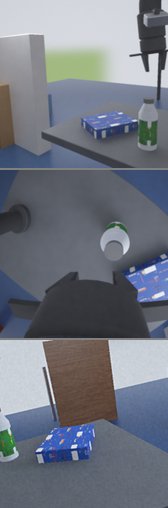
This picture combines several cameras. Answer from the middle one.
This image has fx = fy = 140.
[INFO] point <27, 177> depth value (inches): 13.5
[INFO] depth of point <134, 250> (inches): 13.5
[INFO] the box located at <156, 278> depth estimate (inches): 12.6
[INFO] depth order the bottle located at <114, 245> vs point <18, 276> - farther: point <18, 276>
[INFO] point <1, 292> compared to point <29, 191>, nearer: point <29, 191>
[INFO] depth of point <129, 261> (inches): 14.1
